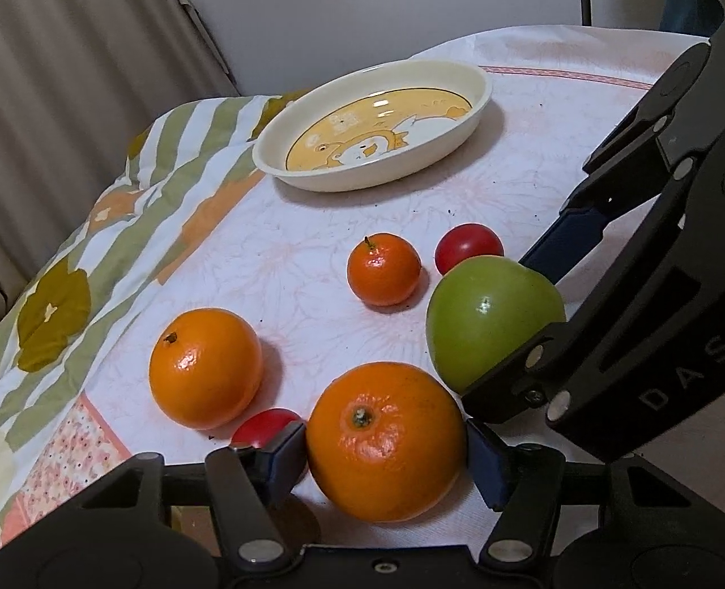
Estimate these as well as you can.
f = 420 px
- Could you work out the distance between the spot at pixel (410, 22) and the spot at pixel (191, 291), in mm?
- I get 932 mm.
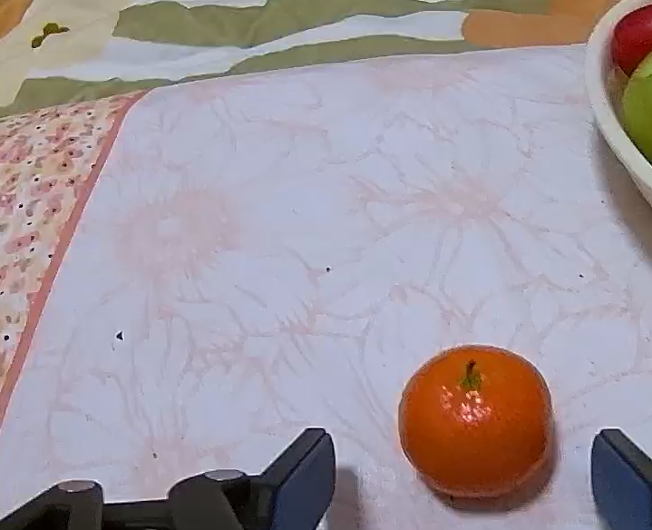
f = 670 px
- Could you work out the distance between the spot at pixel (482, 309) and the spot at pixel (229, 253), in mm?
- I get 93 mm.
